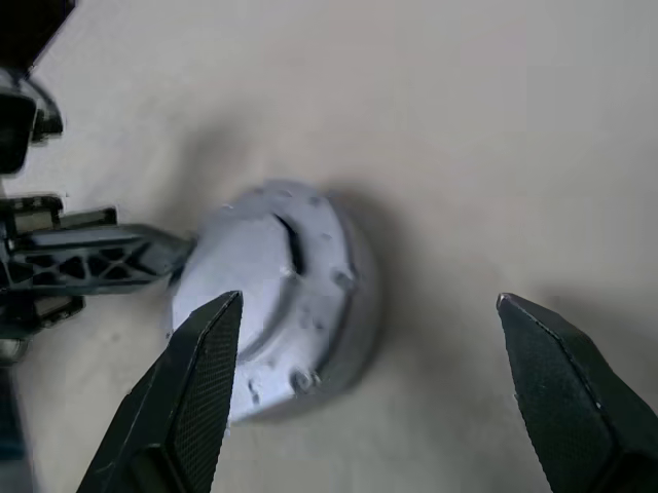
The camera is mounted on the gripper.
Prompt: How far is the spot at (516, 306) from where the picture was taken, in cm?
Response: Around 9.1 cm

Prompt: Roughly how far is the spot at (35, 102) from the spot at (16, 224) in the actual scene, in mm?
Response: Around 60 mm

